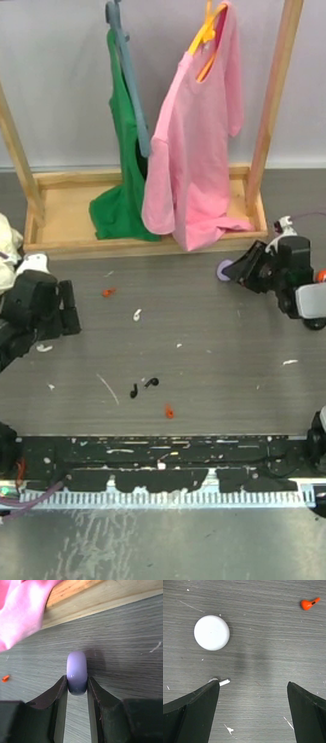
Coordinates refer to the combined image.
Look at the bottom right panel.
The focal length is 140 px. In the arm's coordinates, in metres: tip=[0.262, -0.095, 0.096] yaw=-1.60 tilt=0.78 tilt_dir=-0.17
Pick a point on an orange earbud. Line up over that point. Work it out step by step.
Orange earbud: at (309, 604)
Where the gripper would land: (245, 672)
Error right in the image: about 0.094 m
Error up in the image: about 0.106 m
Image right, in the arm's axes = (cos(yaw), sin(yaw)) = (cos(-1.60), sin(-1.60)) = (-0.029, -1.000)
Image up, in the arm's axes = (-sin(yaw), cos(yaw)) = (1.000, -0.029)
Move = error right * image right + error up * image up = 0.094 * (-0.029, -1.000) + 0.106 * (1.000, -0.029) = (0.103, -0.097) m
Goal = tip + move = (0.262, -0.095) + (0.103, -0.097) = (0.365, -0.192) m
Distance to move = sqrt(0.103^2 + (-0.097)^2) = 0.141 m
Lined up before moving (within 0.02 m)? 0.141 >= 0.02, so no
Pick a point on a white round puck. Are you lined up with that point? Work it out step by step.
White round puck: at (211, 632)
Where the gripper would land: (245, 672)
Error right in the image: about -0.050 m
Error up in the image: about 0.059 m
Image right, in the arm's axes = (cos(yaw), sin(yaw)) = (cos(-1.60), sin(-1.60)) = (-0.029, -1.000)
Image up, in the arm's axes = (-sin(yaw), cos(yaw)) = (1.000, -0.029)
Move = error right * image right + error up * image up = -0.050 * (-0.029, -1.000) + 0.059 * (1.000, -0.029) = (0.060, 0.048) m
Goal = tip + move = (0.262, -0.095) + (0.060, 0.048) = (0.322, -0.047) m
Distance to move = sqrt(0.060^2 + 0.048^2) = 0.077 m
Lined up (within 0.02 m)? 0.077 >= 0.02, so no
